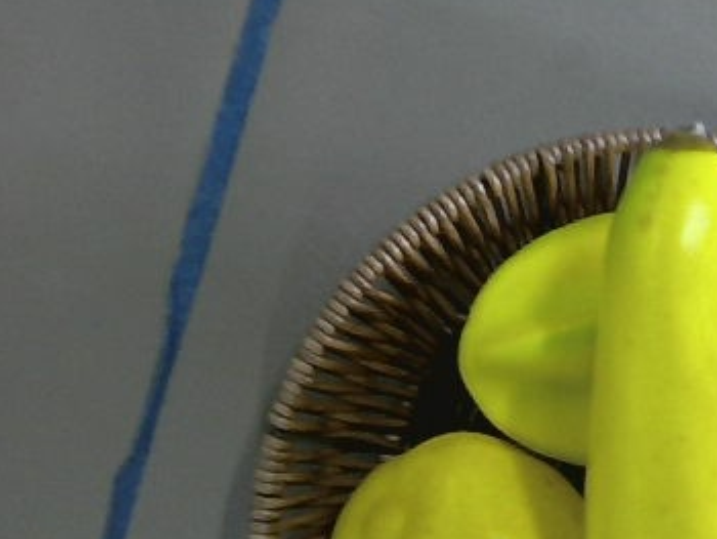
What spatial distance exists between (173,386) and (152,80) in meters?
0.101

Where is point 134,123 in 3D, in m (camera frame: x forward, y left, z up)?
(0.309, 0.074, 0.048)

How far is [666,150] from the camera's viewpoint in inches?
8.78

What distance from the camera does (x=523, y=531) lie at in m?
0.236

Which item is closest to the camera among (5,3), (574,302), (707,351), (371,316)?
(707,351)

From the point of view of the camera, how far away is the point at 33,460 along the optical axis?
0.311 m

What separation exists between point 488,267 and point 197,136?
0.104 meters

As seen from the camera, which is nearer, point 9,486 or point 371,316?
point 371,316

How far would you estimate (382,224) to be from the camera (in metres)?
0.313

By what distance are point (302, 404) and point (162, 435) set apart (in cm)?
6.6

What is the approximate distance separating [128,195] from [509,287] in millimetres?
130

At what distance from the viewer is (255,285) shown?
0.312 meters

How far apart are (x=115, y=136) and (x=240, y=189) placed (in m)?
0.045

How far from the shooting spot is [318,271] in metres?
0.312

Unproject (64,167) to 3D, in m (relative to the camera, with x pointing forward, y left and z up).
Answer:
(0.308, 0.097, 0.034)

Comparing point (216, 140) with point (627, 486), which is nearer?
point (627, 486)

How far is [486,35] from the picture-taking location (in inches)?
12.28

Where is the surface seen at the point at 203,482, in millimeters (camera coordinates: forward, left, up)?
(313, 51, -70)

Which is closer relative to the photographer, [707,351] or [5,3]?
[707,351]

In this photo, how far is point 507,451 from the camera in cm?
25.7

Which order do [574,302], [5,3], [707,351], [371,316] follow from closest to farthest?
[707,351]
[574,302]
[371,316]
[5,3]

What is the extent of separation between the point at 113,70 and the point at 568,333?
16.9 centimetres

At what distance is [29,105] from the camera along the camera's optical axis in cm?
30.7
